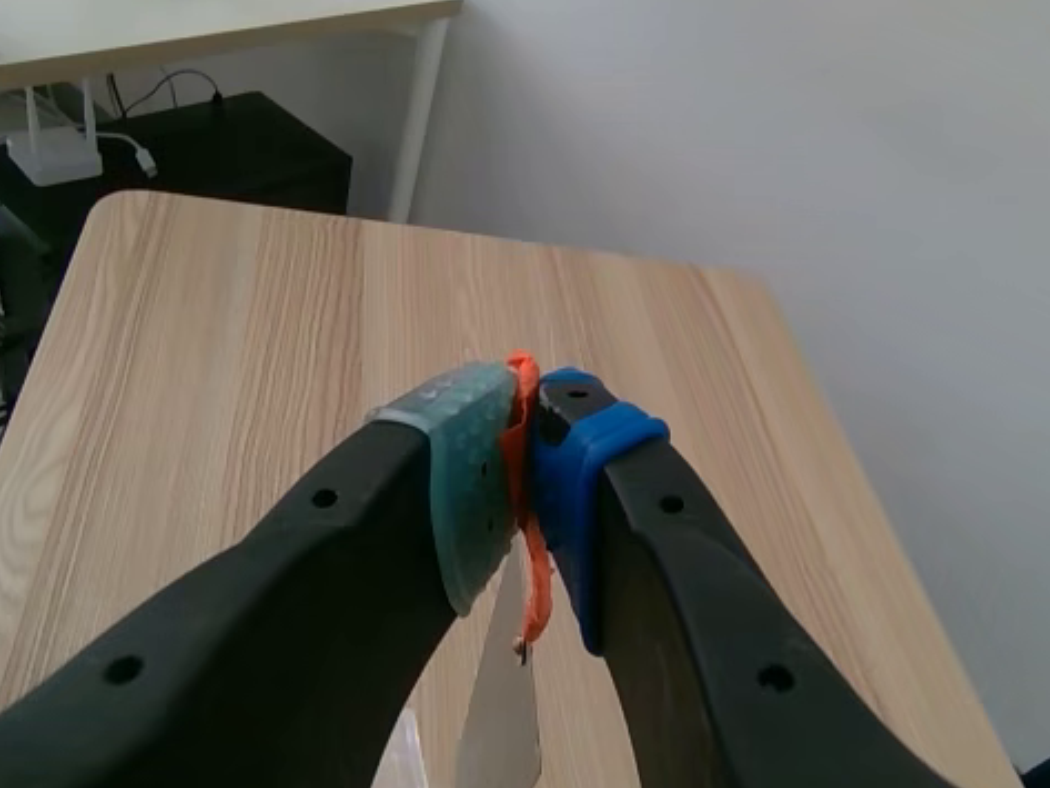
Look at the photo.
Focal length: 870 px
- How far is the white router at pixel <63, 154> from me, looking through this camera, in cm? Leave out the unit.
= 106.4
